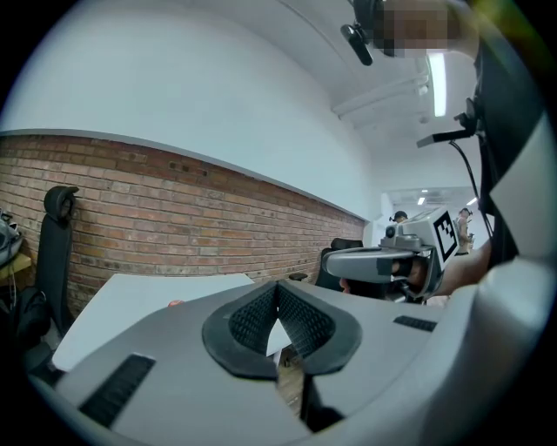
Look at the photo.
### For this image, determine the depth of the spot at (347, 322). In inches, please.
2.0

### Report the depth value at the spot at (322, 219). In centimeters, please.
146.1

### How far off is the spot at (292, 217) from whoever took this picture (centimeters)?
115.5

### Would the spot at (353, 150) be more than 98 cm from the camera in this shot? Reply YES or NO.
YES.

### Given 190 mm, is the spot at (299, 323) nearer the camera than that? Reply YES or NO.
YES.

